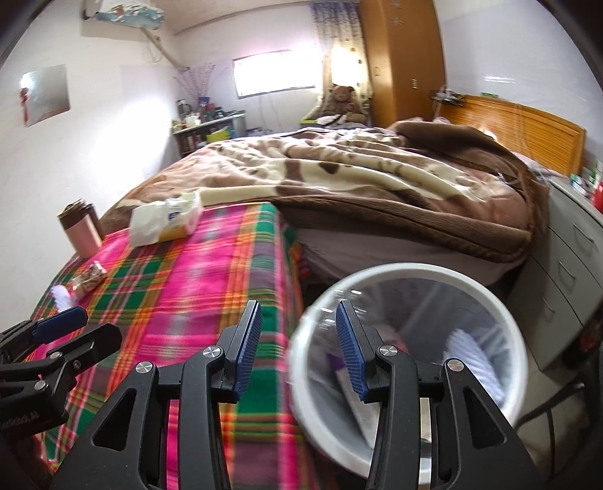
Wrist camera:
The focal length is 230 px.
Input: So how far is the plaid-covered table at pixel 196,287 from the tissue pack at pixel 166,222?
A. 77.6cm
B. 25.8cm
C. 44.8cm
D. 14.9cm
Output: D.
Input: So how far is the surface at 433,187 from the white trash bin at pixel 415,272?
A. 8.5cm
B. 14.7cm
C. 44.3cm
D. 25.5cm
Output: C.
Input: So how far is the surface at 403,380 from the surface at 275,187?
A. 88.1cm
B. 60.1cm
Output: B.
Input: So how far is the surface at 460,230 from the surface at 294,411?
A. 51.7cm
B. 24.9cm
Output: A.
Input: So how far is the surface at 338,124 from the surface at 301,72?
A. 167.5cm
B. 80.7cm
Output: B.
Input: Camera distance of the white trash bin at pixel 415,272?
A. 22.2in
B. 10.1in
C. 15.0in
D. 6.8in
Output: B.
